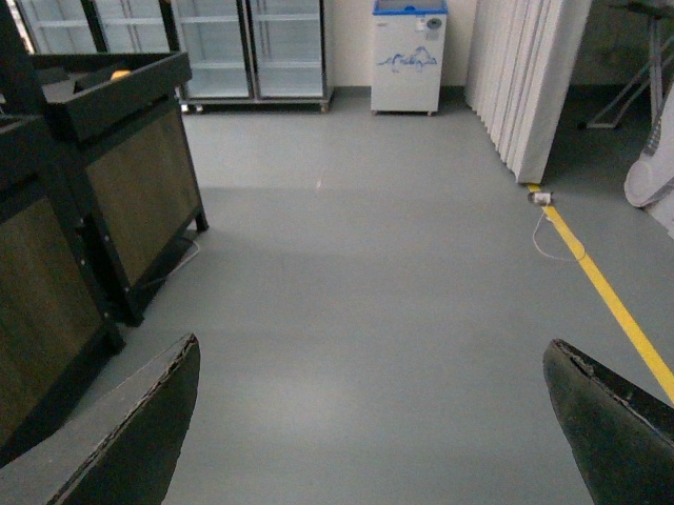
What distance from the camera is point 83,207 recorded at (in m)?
1.081

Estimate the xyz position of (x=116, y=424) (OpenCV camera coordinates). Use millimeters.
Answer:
(-37, 28, 69)

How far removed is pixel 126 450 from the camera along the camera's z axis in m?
0.071

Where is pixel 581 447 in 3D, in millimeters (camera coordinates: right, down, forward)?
(51, 40, 86)

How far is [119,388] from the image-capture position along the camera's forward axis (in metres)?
0.078

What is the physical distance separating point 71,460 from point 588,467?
0.095 meters

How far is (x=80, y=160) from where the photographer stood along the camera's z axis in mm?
1062

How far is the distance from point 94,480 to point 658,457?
0.090 meters

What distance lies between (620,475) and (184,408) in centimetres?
8.7

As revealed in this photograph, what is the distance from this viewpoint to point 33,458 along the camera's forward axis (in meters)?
0.063

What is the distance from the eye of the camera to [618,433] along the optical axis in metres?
0.077

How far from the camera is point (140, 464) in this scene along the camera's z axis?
0.246ft

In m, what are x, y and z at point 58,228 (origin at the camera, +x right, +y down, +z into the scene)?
(-0.674, -0.070, 1.005)

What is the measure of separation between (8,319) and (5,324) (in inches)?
0.46

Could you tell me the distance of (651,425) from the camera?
0.231 feet

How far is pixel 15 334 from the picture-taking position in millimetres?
889
